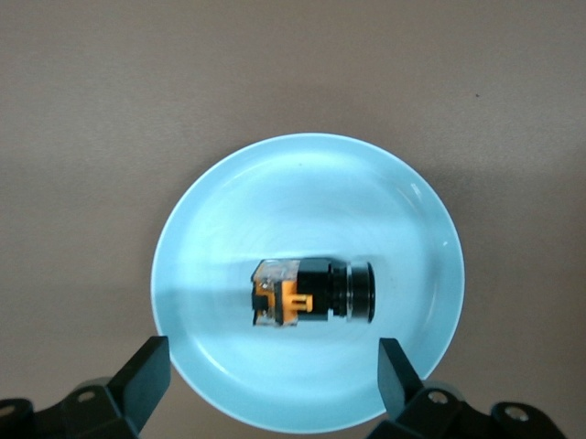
So which is further, the spot at pixel (110, 16) or the spot at pixel (474, 286)? Format: JSON
Answer:
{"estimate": "spot at pixel (474, 286)"}
Say the depth of the spot at pixel (312, 318). Measure in mm. Format: JSON
Answer:
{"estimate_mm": 187}
Checking: how far is the spot at pixel (547, 88) from my camera right now in mm? Format: JSON
Answer:
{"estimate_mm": 220}
From this vantage point, how far off is the spot at pixel (281, 202) in mm? Format: JSON
Answer:
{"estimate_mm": 214}
How far off is the spot at pixel (23, 359) from whoever took this picture in mm? Format: JSON
Answer:
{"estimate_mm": 226}
how about the spot at pixel (204, 50), is it farther than 500 millimeters from the camera
Format: JSON
Answer:
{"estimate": false}
